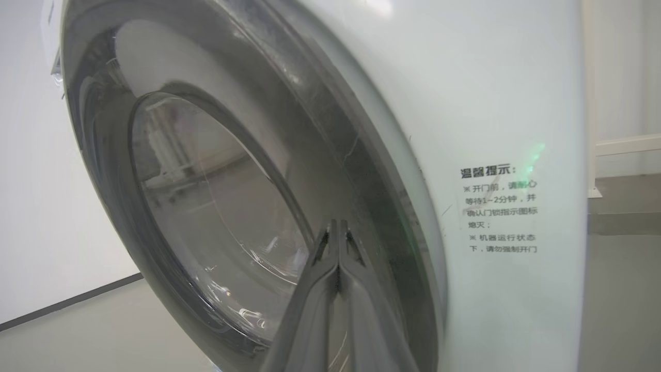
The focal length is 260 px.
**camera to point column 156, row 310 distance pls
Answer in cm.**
94.6 centimetres.

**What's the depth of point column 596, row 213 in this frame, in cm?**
60.7 centimetres.

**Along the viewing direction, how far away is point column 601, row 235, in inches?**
22.6 inches.

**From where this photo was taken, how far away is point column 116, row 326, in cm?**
93.3 centimetres.

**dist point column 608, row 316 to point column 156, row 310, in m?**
1.303 metres.

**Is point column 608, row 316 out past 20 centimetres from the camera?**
Yes.

